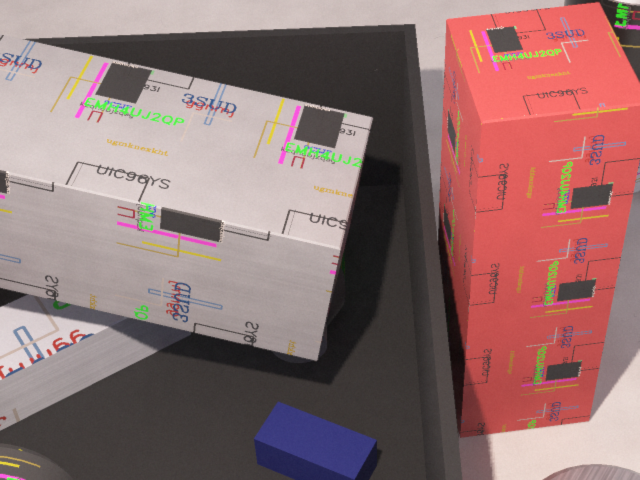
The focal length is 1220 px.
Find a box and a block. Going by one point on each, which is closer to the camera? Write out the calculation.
Box: at (533, 210), depth ≈ 51.7 cm
Block: at (313, 447), depth ≈ 59.9 cm
Depths: 51.7 < 59.9
Closer to the camera: box
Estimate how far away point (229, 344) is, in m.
0.68
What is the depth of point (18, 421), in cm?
64.6
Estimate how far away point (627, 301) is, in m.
0.69
